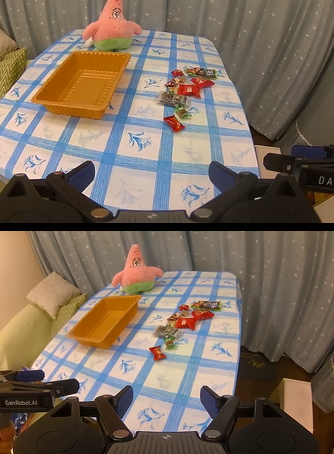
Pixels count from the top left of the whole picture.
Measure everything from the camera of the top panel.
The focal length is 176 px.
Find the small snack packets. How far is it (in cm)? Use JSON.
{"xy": [185, 89], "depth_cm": 49.3}
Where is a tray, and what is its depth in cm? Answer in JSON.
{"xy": [81, 83], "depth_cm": 51.3}
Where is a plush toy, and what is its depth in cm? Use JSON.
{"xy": [113, 25], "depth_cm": 56.7}
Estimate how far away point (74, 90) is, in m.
0.49
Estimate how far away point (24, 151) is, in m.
0.33
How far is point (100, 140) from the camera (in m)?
0.38
